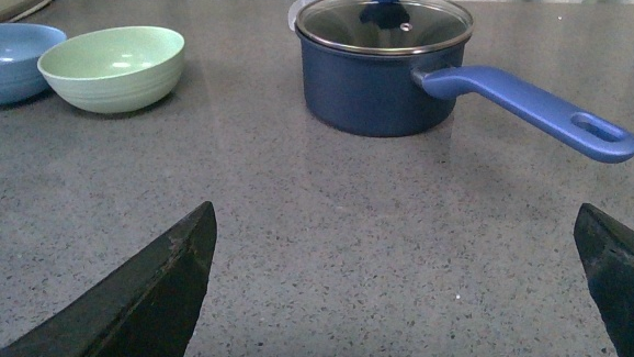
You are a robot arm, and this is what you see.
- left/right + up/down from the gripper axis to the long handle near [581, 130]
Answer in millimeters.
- 118 mm to the right, 56 mm down
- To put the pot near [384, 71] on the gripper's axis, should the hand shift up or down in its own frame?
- Down
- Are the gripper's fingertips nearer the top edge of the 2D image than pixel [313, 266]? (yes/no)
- Yes
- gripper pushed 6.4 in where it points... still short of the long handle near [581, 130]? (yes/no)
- No
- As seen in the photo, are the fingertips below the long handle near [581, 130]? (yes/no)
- Yes
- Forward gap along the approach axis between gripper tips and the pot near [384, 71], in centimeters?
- 25.3 cm
